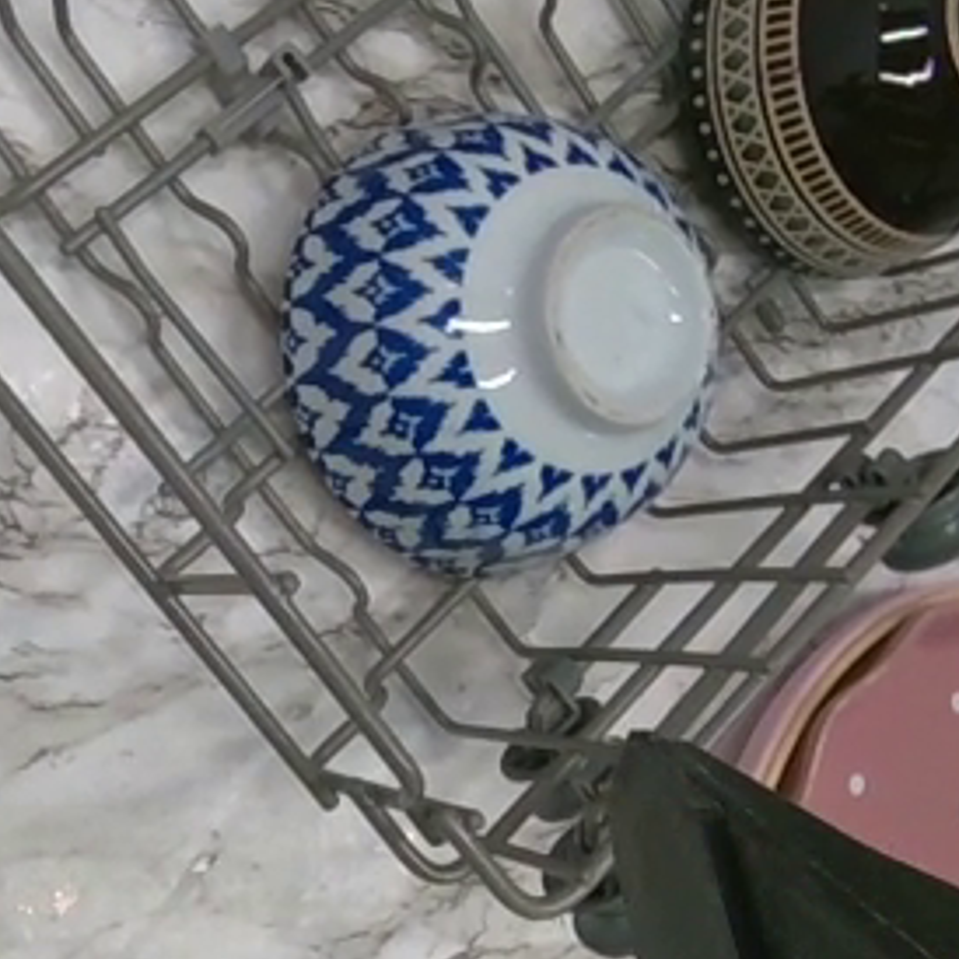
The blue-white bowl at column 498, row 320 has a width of 9.9 centimetres.
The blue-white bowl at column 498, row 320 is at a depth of 29.5 centimetres.
